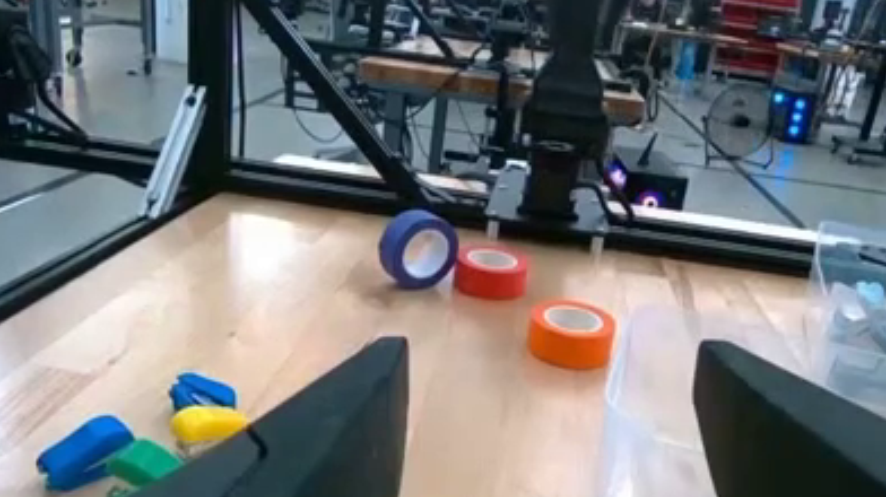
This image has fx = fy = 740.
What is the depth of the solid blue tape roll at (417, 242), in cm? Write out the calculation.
True size ≈ 6.0 cm
Edges: (391, 223), (444, 275)
Apparent size = sqrt((444 - 391)^2 + (275 - 223)^2) = 74 px
Depth = focal length * true size / apparent size = 740 * 6.0 / 74 = 60.0 cm
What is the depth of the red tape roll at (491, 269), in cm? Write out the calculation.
True size ≈ 5.8 cm
Edges: (455, 273), (525, 273)
Apparent size = 525 - 455 = 70 px
Depth = focal length * true size / apparent size = 740 * 5.8 / 70 = 61.3 cm
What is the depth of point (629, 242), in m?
0.76
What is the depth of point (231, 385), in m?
0.44
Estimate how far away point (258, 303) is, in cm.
54.2
